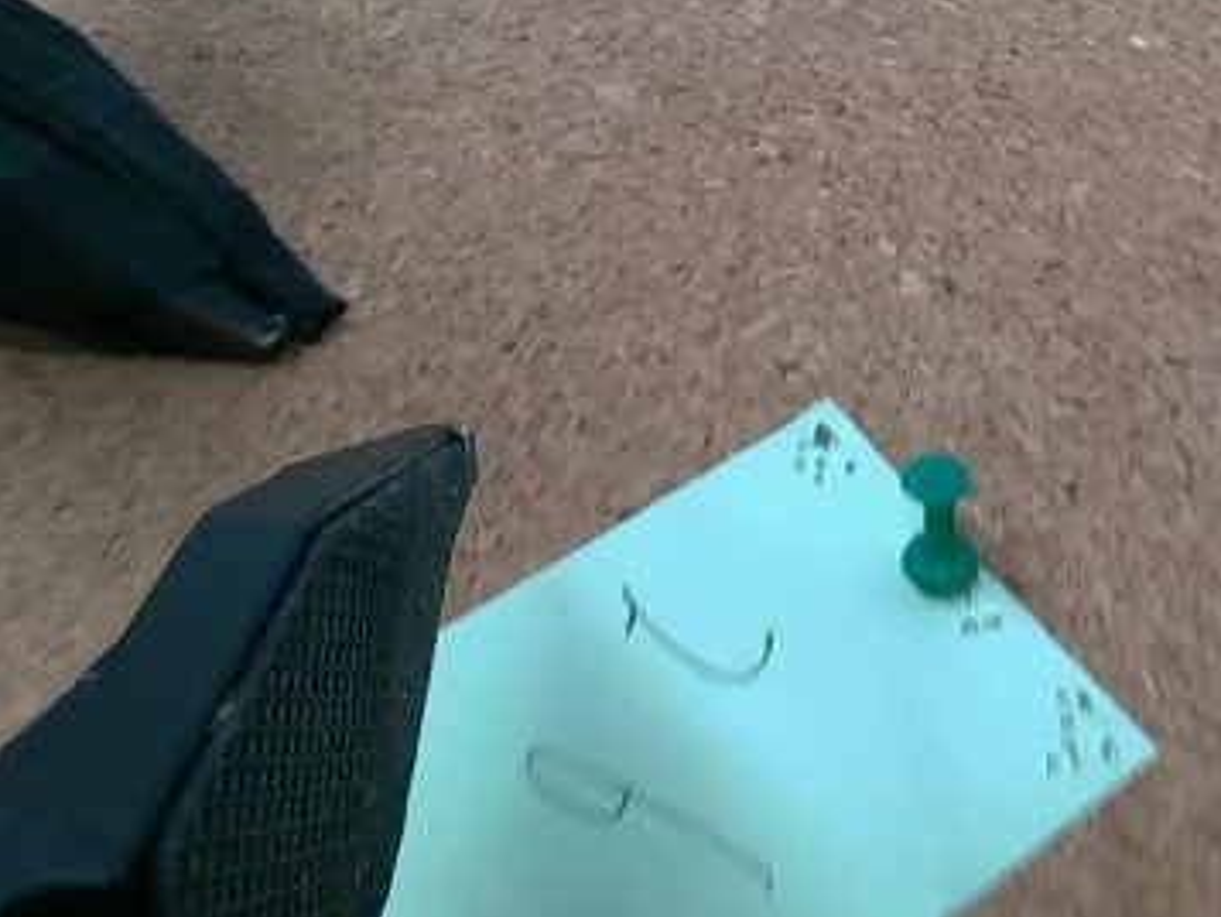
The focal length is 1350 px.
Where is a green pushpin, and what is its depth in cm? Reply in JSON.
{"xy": [942, 525], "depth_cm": 13.1}
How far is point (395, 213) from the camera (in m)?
0.17
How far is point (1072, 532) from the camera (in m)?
0.14
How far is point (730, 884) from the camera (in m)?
0.12
